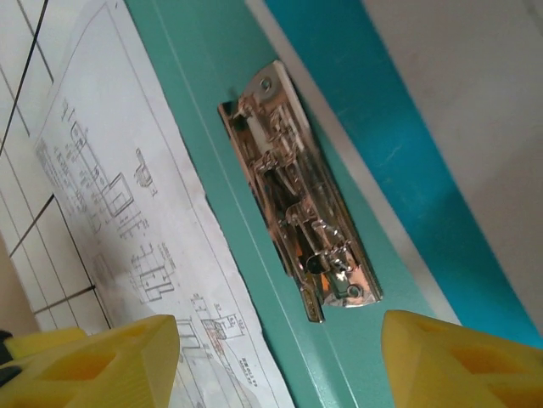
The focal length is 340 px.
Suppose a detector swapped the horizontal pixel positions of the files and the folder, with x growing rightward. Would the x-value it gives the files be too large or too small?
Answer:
too large
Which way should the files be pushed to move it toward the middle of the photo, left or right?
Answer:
right
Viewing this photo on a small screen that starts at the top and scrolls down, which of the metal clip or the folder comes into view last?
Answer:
the metal clip
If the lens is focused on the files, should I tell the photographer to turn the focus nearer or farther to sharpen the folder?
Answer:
nearer
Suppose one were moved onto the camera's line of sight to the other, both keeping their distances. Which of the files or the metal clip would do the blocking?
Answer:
the metal clip
